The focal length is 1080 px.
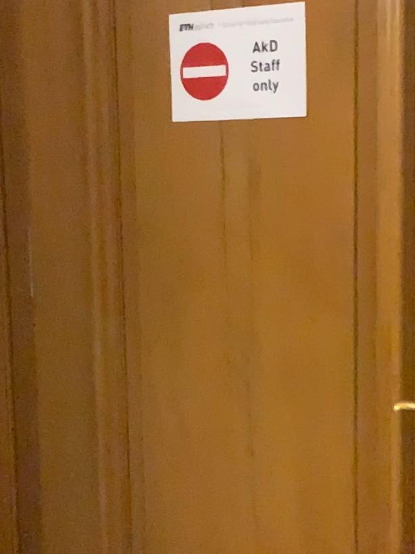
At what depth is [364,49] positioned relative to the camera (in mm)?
1950

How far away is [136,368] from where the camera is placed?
2.30 meters

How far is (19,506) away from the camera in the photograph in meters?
2.55

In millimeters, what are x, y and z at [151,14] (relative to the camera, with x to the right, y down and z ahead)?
(-112, -529, 2170)

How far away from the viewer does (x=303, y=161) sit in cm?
205

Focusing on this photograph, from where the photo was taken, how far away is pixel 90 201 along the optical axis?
7.47ft

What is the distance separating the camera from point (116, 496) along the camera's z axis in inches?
92.4

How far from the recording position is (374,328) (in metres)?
2.00

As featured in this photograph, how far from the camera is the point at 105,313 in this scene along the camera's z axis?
2296 millimetres

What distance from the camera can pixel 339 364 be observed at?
2056 mm
